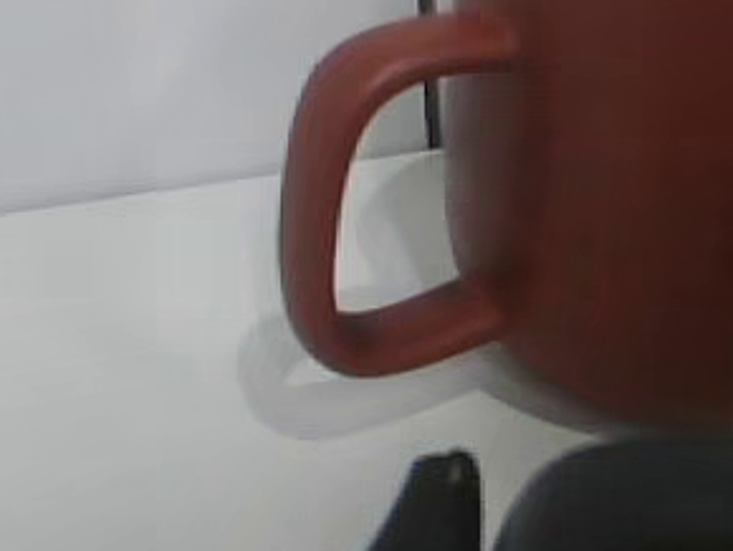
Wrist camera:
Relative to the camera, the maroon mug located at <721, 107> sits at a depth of 168 mm.
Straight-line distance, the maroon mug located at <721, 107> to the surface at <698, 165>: 9 mm.
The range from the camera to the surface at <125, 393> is 222 mm.
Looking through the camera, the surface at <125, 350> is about 233 mm away.
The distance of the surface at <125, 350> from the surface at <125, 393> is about 13 mm.
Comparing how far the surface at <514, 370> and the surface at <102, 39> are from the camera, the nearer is the surface at <514, 370>.
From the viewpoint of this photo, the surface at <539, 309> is 196 mm away.
